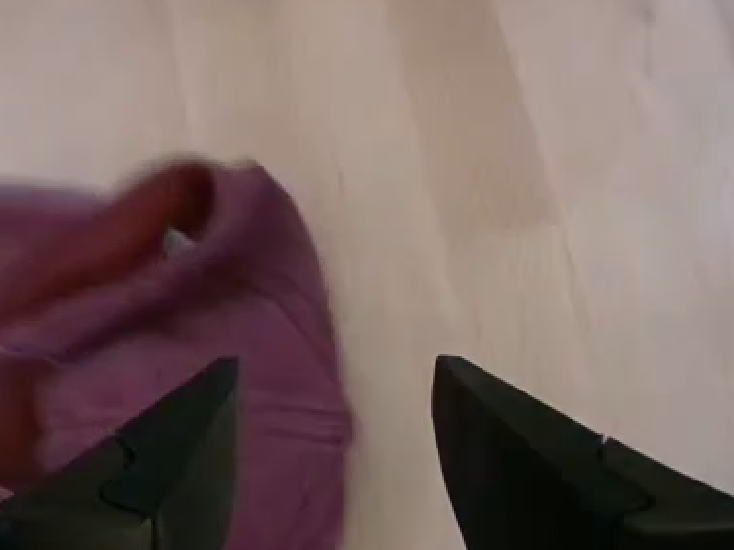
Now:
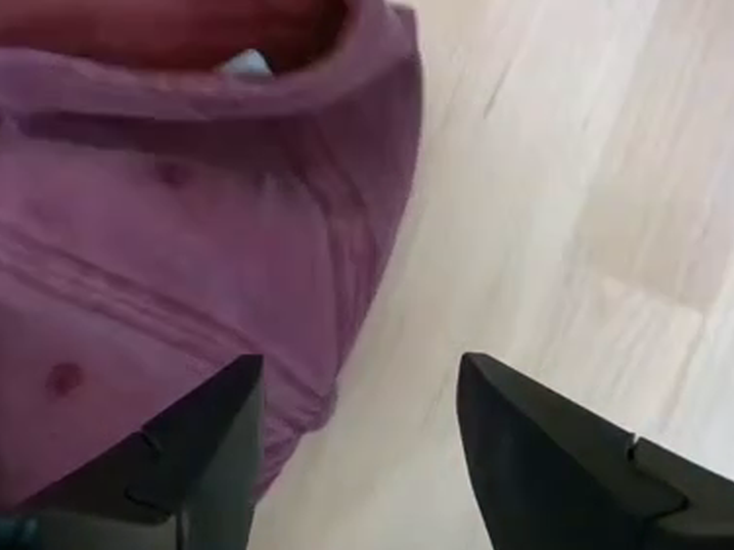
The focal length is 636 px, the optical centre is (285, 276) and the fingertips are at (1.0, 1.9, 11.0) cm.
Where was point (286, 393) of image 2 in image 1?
[311, 420]
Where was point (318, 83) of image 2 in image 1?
[217, 229]
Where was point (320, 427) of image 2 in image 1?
[354, 438]
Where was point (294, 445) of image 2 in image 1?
[344, 457]
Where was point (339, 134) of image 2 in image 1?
[253, 249]
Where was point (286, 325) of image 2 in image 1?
[292, 381]
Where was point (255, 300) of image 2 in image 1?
[263, 376]
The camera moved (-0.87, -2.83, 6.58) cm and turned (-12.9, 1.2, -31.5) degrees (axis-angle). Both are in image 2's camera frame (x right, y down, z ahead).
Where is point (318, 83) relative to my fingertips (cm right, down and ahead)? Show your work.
Same point in image 1: (217, 229)
Lens distortion: small
With the camera's turn undone = (217, 229) rotated by (12.9, -1.2, 31.5) degrees = (277, 53)
Shift in x = 277 − 318 = -41 px
Pixels from centre = 277 − 285 = -8 px
Depth = (focal length × move right − pixels from centre × move ahead) / shift = (636 × (-0.87) − (-8) × 6.58) / (-41) = (-553.32 − (-52.64)) / (-41) = -500.68 / (-41) = 12.2 cm
Right of the camera = (x − centre x) × depth / focal length = (318 − 285) × 12.2 / 636 = 0.6 cm
Down from the camera = (y − centre y) × depth / focal length = (83 − 276) × 12.2 / 636 = -3.7 cm
From the fingertips = (right, down, depth) − fingertips = (0.6, -3.7, 12.2) − (1.0, 1.9, 11.0) = (-0.4, -5.6, 1.2) cm
Between the fingers? no
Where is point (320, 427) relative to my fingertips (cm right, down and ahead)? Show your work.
Same point in image 1: (354, 438)
Lens distortion: small
With the camera's turn undone = (354, 438) rotated by (12.9, -1.2, 31.5) degrees = (285, 306)
Shift in y = 306 − 427 = -121 px
Pixels from centre = 306 − 276 = 30 px
Depth = (focal length × move down − pixels from centre × move ahead) / shift = (636 × (-2.83) − 30 × 6.58) / (-121) = (-1799.88 − 197.4) / (-121) = -1997.28 / (-121) = 16.5 cm
Right of the camera = (x − centre x) × depth / focal length = (320 − 285) × 16.5 / 636 = 0.9 cm
Down from the camera = (y − centre y) × depth / focal length = (427 − 276) × 16.5 / 636 = 3.9 cm
From the fingertips = (right, down, depth) − fingertips = (0.9, 3.9, 16.5) − (1.0, 1.9, 11.0) = (-0.1, 2.0, 5.5) cm
Between the fingers? no
